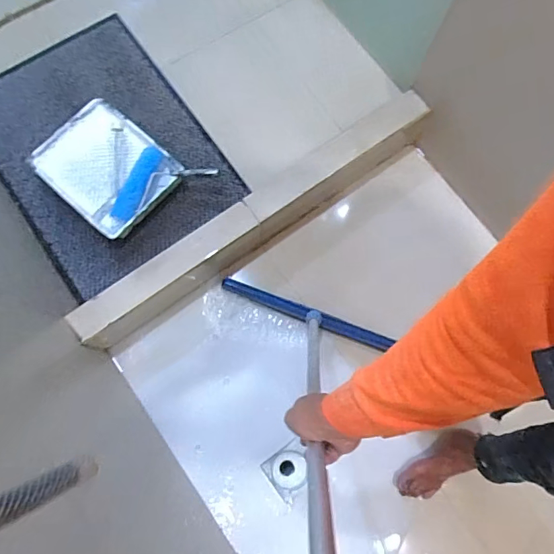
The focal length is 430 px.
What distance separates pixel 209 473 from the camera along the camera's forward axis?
1194 mm

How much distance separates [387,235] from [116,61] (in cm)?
106.6

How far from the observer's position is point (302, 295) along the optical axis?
1.352m

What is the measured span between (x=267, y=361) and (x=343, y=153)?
0.644 meters

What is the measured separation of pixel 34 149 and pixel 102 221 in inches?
12.95

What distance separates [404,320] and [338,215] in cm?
38.9

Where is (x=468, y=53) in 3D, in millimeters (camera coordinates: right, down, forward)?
(353, -412, 803)

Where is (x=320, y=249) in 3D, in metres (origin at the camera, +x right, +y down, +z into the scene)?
(0.140, -0.087, 1.383)

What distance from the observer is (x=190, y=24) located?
5.670ft

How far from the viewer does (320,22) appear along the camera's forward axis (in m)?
1.543

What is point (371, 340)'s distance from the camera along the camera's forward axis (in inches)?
48.14

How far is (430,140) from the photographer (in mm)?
1350

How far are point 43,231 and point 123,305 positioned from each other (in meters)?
0.415

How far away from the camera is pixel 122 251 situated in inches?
51.91

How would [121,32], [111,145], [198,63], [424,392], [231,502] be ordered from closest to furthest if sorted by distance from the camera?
[424,392]
[231,502]
[111,145]
[121,32]
[198,63]

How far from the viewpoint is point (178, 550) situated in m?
1.093

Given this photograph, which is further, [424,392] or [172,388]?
[172,388]

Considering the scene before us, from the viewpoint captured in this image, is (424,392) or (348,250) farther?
(348,250)

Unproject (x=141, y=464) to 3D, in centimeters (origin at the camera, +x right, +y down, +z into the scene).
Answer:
(-35.9, 49.8, 115.5)

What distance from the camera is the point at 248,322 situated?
1.283m

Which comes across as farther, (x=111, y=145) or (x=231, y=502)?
(x=111, y=145)

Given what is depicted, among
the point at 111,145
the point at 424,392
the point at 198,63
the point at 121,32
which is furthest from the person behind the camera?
the point at 198,63

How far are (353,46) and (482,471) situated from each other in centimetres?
144.4
